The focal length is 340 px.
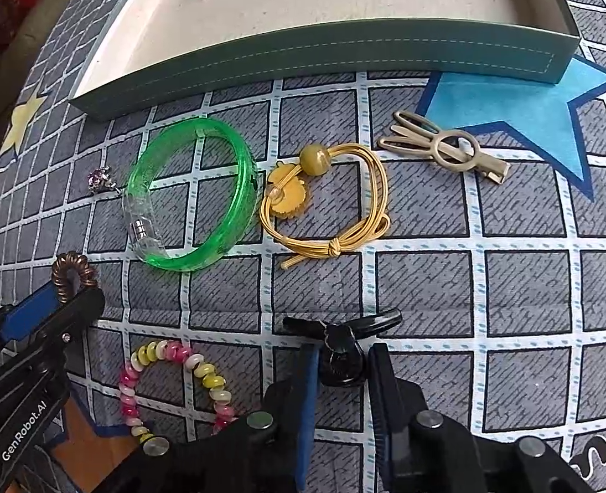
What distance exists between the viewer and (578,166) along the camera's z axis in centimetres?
11.0

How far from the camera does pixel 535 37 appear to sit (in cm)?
9.6

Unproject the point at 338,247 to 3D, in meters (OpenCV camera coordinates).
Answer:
(0.014, 0.001, 0.131)

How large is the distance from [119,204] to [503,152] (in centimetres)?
20.7

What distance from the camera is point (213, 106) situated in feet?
0.571

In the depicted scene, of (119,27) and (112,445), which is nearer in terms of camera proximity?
(112,445)

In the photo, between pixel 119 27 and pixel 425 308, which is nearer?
pixel 425 308

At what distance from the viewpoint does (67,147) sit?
0.224m

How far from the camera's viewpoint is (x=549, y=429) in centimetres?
9.5

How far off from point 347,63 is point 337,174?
0.057 m

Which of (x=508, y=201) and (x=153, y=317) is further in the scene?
(x=153, y=317)

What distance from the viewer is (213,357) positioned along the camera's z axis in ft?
0.481

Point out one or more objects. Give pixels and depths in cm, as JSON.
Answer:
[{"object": "black hair clip", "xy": [342, 335], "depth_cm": 11.9}]

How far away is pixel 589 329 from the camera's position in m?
0.098

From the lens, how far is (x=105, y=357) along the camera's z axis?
16.9 centimetres

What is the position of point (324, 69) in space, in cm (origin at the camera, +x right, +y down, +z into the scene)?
(0.9, -8.8, 15.2)

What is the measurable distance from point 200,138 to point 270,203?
0.067 meters

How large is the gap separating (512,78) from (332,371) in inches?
6.17
